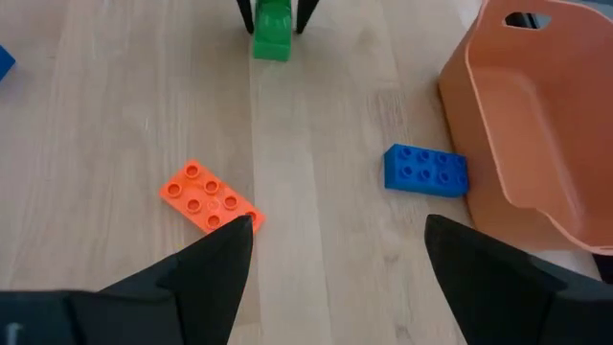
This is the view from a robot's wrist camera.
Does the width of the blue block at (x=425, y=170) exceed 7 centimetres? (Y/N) N
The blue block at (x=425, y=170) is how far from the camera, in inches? ~9.3 inches
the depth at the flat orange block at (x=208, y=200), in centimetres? ~19.4 centimetres
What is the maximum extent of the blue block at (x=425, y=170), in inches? ~2.6 inches
